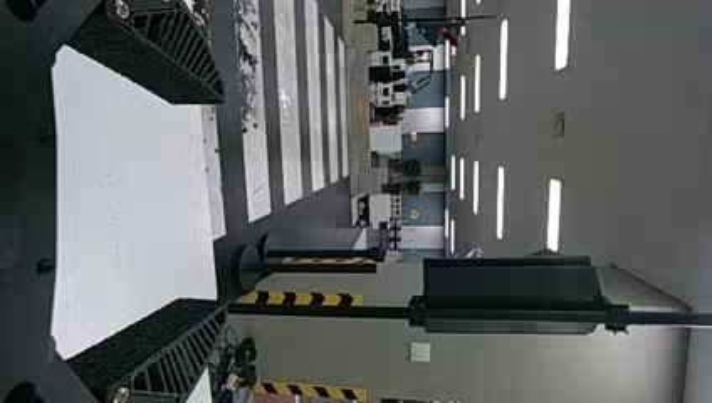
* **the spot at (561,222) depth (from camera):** 381 cm
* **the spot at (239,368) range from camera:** 230 cm
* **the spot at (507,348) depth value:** 229 cm
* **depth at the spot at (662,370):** 216 cm
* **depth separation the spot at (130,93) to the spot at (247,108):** 205 cm
